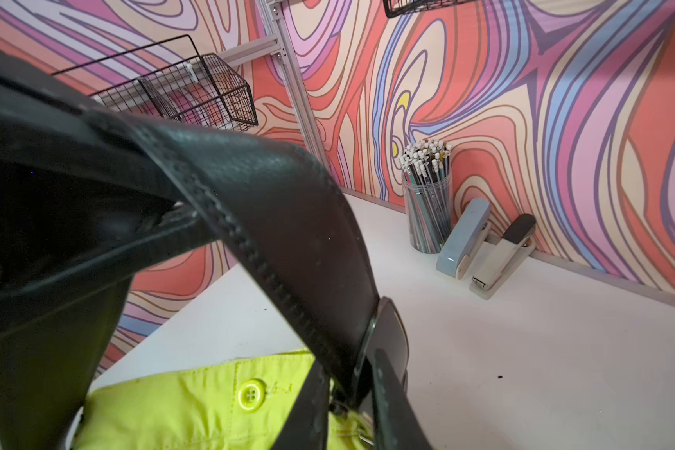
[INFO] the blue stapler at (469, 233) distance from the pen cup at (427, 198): 10 cm
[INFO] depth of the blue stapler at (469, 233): 46 cm
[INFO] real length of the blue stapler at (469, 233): 15 cm
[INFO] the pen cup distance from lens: 44 cm
